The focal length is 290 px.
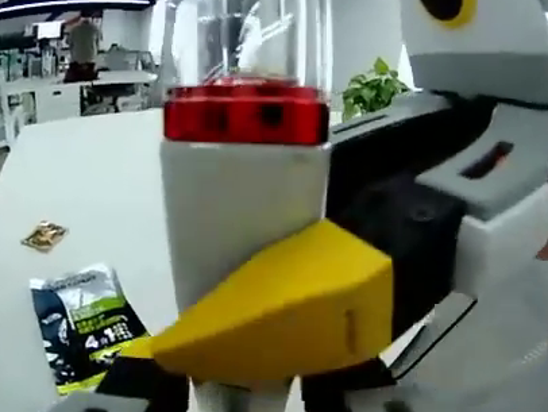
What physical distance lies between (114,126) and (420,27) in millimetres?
968

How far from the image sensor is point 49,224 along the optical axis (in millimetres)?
350

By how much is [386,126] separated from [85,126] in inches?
39.78

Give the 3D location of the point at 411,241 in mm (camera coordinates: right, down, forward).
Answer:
(25, 6, 46)

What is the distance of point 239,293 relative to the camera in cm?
5.0

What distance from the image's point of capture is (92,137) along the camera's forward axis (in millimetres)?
716

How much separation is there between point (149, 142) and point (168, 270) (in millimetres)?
516

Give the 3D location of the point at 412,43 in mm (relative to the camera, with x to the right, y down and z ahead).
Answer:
(63, -70, 101)

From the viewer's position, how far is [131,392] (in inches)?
2.35

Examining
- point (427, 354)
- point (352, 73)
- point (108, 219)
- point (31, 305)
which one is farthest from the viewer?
point (352, 73)

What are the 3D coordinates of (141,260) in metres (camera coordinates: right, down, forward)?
(-0.176, 0.074, 0.347)

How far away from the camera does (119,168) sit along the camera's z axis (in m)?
0.564

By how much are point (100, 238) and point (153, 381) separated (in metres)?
0.368

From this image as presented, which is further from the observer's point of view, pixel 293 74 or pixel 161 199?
pixel 161 199

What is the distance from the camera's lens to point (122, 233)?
385mm

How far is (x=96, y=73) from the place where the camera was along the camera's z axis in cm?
193.8

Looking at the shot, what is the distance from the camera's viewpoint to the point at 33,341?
0.632 feet

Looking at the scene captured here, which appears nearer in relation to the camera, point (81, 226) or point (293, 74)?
point (293, 74)

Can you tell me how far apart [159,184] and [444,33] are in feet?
1.796

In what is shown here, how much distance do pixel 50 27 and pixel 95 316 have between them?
525.8 centimetres

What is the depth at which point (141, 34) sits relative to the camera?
4158 millimetres

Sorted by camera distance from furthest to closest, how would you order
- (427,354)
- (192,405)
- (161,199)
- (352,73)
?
1. (352,73)
2. (161,199)
3. (427,354)
4. (192,405)

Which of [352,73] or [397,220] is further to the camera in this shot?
[352,73]
